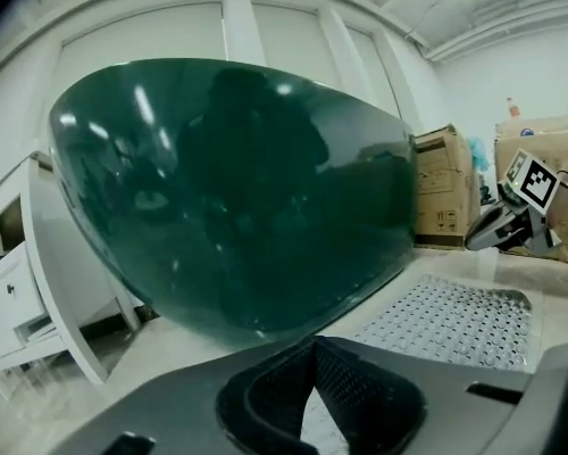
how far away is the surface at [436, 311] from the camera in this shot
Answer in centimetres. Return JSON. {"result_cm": 28.4}
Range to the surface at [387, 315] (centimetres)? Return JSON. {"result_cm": 34.8}
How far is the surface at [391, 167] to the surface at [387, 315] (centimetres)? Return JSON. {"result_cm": 41.3}
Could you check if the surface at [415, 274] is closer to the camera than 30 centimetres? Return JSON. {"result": false}
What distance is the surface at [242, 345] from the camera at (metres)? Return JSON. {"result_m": 0.341}
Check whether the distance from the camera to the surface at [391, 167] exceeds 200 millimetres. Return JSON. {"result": true}
